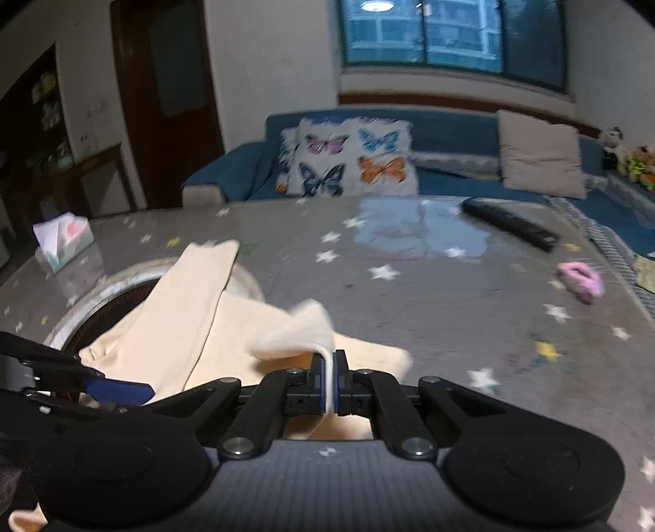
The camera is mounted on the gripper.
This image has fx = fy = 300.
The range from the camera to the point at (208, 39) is 1.37 meters.
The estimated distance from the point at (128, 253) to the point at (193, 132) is 1.96 meters.
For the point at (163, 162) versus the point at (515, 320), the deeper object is the point at (163, 162).
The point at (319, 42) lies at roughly 1.39 meters from the camera.
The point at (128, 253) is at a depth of 0.42 meters.
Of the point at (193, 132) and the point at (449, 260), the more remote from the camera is the point at (193, 132).
